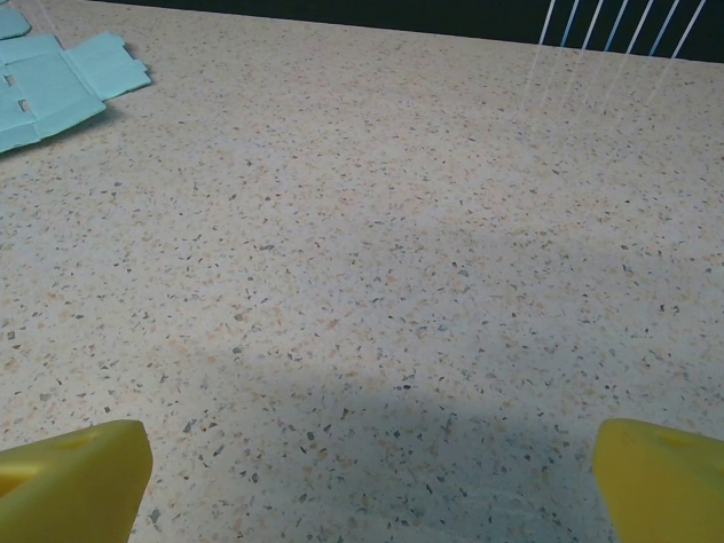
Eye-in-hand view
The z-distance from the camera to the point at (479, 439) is 6.7 in.
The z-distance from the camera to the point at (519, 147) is 11.6 in.
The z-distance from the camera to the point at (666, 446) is 2.9 in.
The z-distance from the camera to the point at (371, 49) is 15.1 in.
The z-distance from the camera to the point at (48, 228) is 9.6 in.
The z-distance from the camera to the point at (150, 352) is 7.6 in.
